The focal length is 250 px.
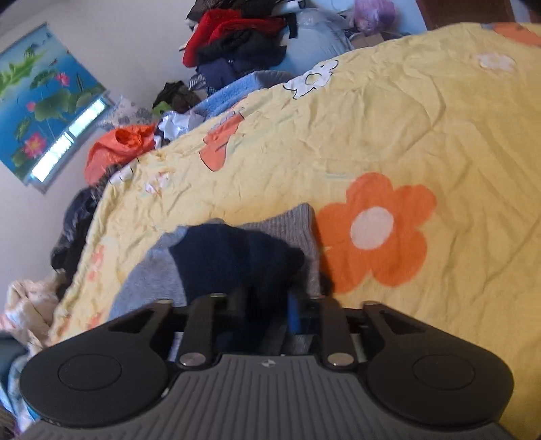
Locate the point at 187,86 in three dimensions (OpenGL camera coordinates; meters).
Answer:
(-0.825, 1.435, -2.203)

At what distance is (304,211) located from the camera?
203mm

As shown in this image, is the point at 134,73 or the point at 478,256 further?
the point at 134,73

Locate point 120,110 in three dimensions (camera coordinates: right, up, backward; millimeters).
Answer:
(-1304, 1031, -1773)

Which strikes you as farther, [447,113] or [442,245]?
[447,113]

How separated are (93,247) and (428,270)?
698 mm

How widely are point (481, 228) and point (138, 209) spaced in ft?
1.715

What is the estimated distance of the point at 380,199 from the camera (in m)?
0.173

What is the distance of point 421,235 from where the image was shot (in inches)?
5.46

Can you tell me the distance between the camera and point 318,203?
20.9 cm

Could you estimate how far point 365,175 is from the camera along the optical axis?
0.194 meters

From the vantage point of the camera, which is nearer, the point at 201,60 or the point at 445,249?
the point at 445,249

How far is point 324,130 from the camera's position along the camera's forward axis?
26.1 centimetres

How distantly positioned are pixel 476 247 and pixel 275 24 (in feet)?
5.393

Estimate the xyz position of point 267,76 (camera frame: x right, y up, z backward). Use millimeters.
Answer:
(0, 420, -614)

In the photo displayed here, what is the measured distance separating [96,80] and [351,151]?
107.42 inches

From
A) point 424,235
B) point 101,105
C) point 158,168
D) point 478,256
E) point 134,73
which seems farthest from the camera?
point 134,73

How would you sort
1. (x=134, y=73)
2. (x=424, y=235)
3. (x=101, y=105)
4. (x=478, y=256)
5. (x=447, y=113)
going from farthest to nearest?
(x=134, y=73)
(x=101, y=105)
(x=447, y=113)
(x=424, y=235)
(x=478, y=256)

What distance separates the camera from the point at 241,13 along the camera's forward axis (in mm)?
1107

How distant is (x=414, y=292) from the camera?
0.123 m

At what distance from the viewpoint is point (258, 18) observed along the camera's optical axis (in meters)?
1.134

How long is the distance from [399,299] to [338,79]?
0.991ft

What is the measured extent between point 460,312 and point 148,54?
2918 mm
